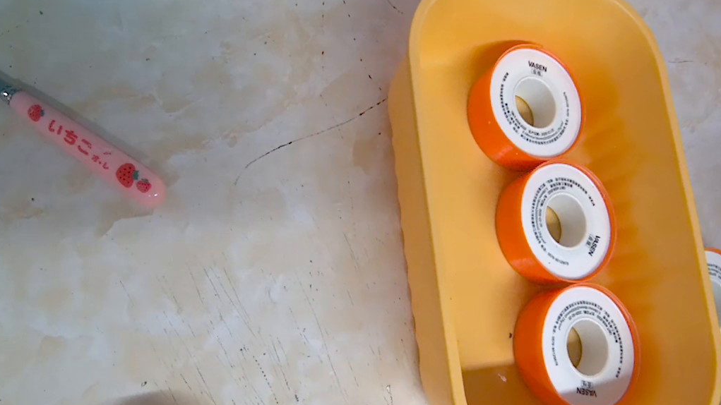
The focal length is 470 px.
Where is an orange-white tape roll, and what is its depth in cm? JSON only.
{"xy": [552, 219], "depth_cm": 30.5}
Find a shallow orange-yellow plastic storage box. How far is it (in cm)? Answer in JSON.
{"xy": [481, 10], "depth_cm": 27.0}
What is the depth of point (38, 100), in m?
0.228
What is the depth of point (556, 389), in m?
0.264
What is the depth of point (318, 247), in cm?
26.5
